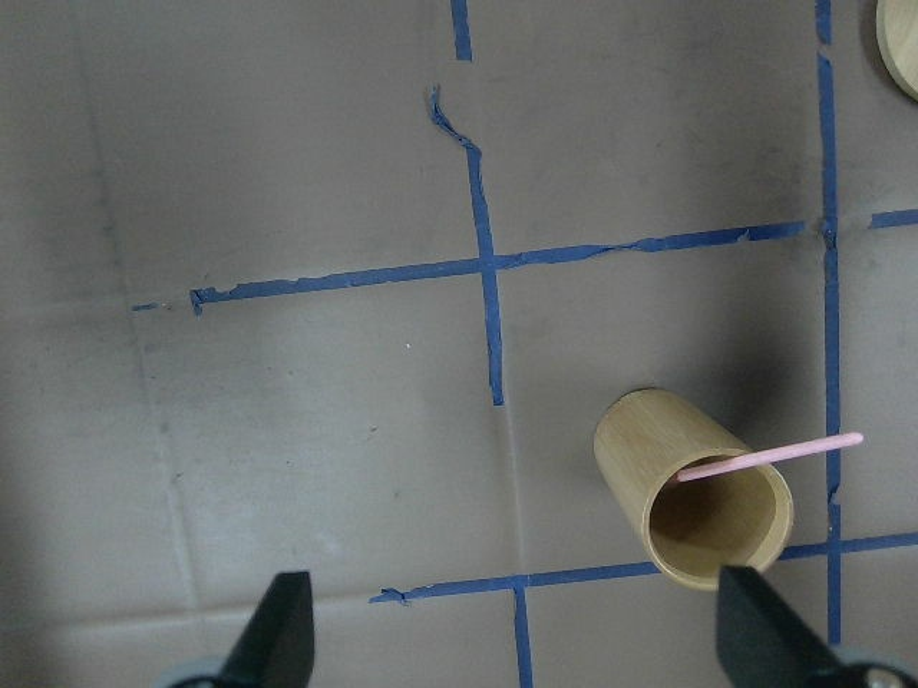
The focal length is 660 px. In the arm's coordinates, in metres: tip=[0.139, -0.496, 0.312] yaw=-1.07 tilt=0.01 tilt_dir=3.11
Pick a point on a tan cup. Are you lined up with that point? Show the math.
Tan cup: at (696, 526)
Going straight down, the gripper lands at: (483, 379)
Gap right in the picture ≈ 0.133 m
Gap up in the picture ≈ -0.088 m
Picture right, in the arm's axes = (cos(yaw), sin(yaw)) = (cos(-1.07), sin(-1.07)) = (0.480, -0.877)
Picture up, in the arm's axes = (-sin(yaw), cos(yaw)) = (0.877, 0.480)
Move = gap right × picture right + gap up × picture up = 0.133 × (0.480, -0.877) + (-0.088) × (0.877, 0.480) = (-0.013, -0.159) m
Goal = tip + move = (0.139, -0.496) + (-0.013, -0.159) = (0.126, -0.655) m
Length of the move = √((-0.013)² + (-0.159)²) = 0.160 m
Lined up (within 0.02 m)? 0.160 ≥ 0.02, so no
